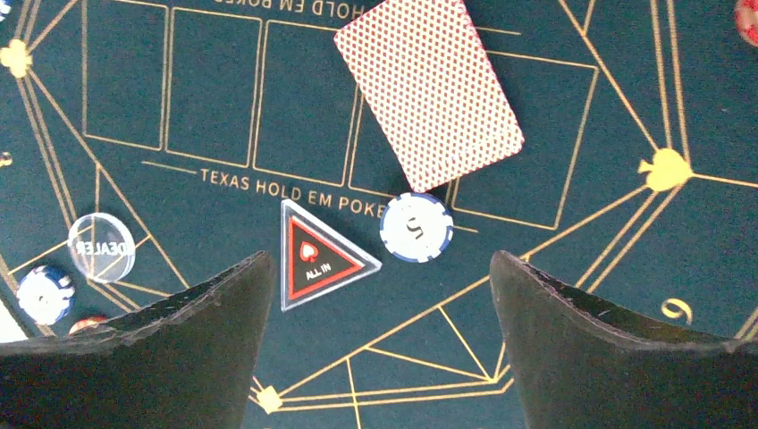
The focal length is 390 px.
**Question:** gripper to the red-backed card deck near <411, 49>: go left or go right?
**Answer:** right

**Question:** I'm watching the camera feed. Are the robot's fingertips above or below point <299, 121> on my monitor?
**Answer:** below

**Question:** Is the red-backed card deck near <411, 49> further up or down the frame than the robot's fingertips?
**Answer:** up

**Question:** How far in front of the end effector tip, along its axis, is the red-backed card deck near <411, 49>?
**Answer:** 111 millimetres

